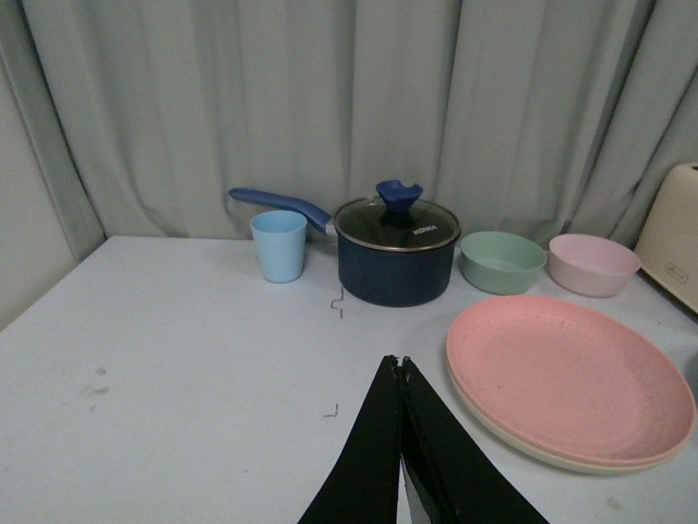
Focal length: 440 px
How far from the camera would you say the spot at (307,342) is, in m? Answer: The depth of the spot at (307,342) is 0.511 metres.
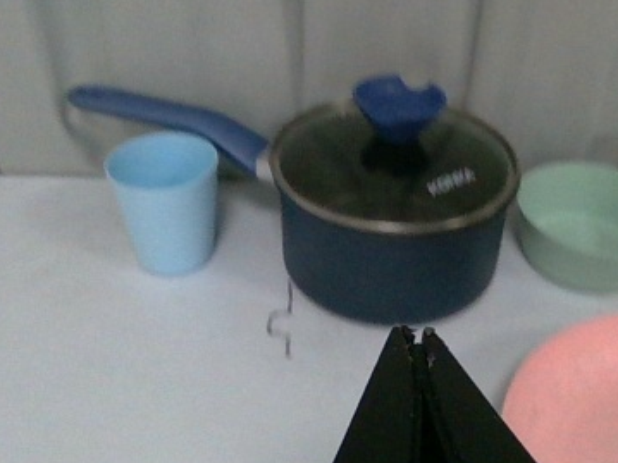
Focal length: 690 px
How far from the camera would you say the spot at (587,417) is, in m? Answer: The depth of the spot at (587,417) is 0.389 metres.
